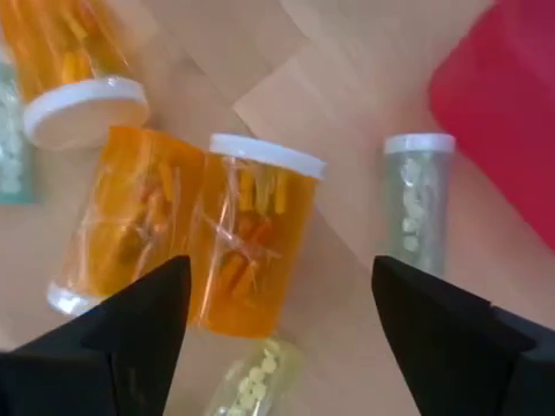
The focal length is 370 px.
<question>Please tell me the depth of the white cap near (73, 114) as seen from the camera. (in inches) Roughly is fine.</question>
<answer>In camera coordinates, the white cap near (73, 114) has a depth of 5 in.</answer>
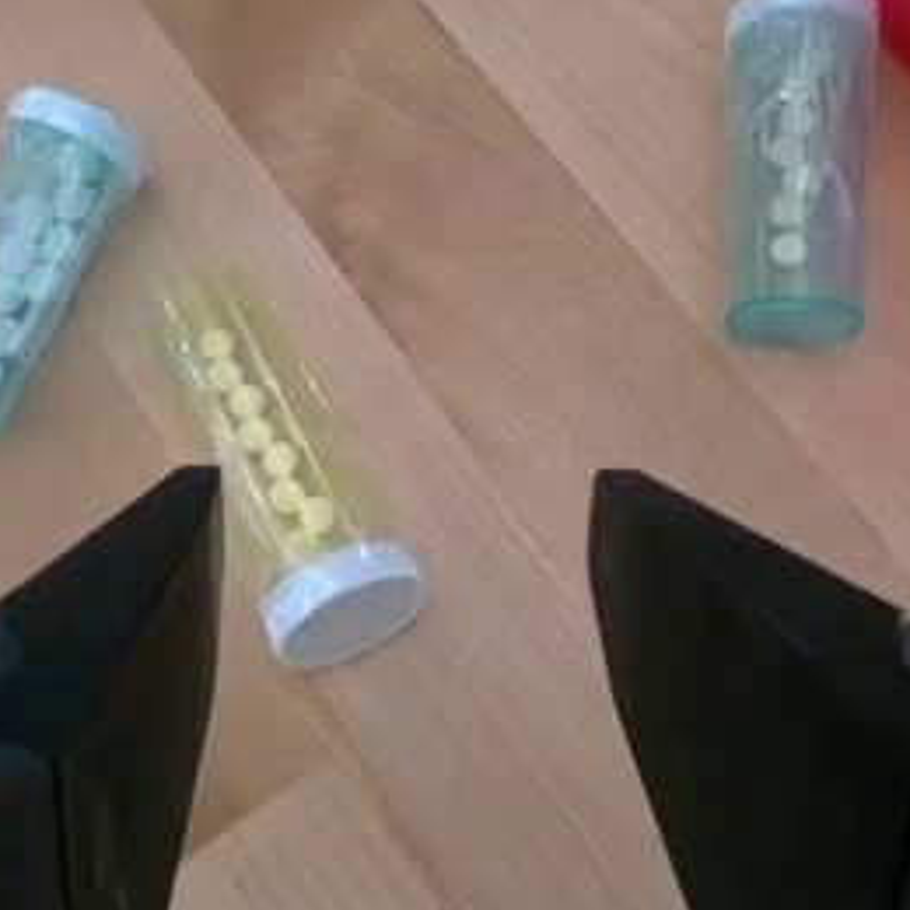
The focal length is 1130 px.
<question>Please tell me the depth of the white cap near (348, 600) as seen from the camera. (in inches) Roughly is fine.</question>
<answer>In camera coordinates, the white cap near (348, 600) has a depth of 7 in.</answer>
